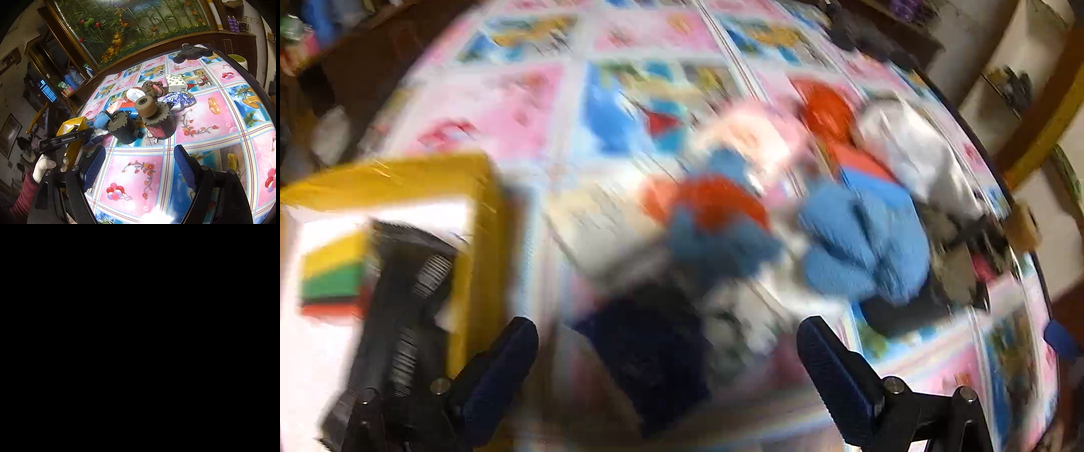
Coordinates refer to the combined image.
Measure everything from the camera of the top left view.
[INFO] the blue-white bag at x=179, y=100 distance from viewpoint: 0.257 m.
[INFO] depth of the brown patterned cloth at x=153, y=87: 0.329 m.
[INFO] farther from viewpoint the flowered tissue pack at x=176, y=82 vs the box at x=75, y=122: The box.
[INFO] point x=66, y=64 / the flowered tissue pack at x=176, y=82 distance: 2.450 m.
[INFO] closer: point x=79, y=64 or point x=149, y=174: Point x=149, y=174.
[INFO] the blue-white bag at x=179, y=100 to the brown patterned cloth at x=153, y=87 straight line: 0.105 m.
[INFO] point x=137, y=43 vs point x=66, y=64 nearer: Point x=137, y=43.
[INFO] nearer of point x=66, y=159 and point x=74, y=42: Point x=66, y=159.
